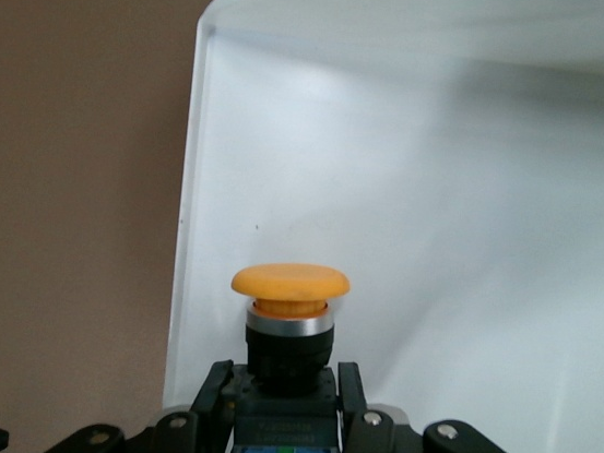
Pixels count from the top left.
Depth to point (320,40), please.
192 mm.
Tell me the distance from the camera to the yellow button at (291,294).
141 mm.
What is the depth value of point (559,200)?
196 mm.
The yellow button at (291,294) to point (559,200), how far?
142 mm.
